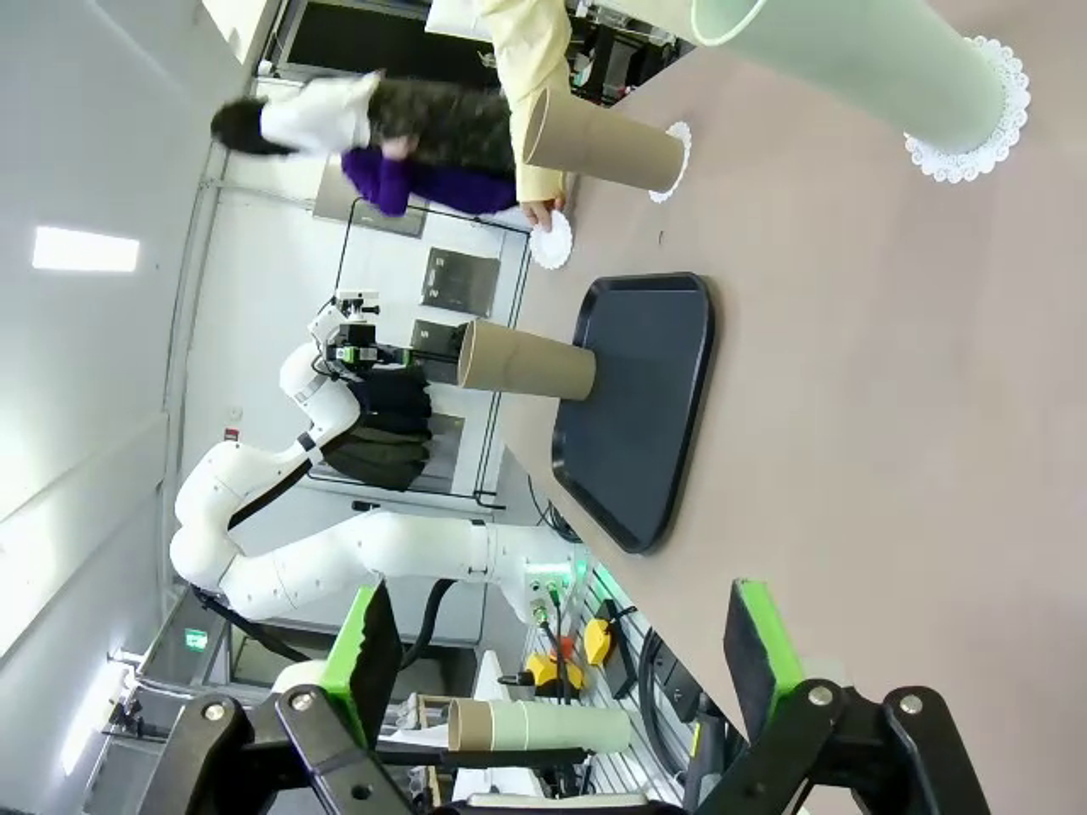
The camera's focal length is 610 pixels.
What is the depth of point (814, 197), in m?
0.389
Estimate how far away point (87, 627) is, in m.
2.742
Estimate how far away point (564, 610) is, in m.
1.038
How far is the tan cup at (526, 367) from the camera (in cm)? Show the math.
Actual size ≈ 7.1 cm
Endpoints: (520, 392), (535, 335)
Size in pixels = sqrt((535 - 520)^2 + (392 - 335)^2) = 59 px
Distance from the camera = focal length * actual size / size in pixels = 610 * 7.1 / 59 = 73.4 cm
